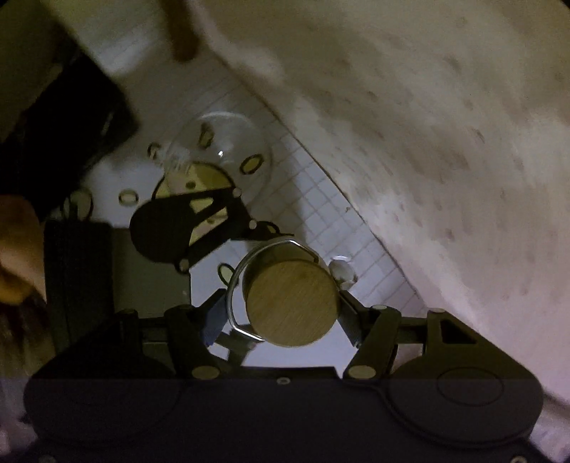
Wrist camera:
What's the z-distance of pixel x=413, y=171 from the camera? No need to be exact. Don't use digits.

sixteen centimetres

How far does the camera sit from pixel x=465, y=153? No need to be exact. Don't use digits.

eleven centimetres

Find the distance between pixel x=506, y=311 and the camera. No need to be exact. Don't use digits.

fifteen centimetres

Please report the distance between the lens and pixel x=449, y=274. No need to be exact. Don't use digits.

twenty-one centimetres

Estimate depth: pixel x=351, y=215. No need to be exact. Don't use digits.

thirty-three centimetres

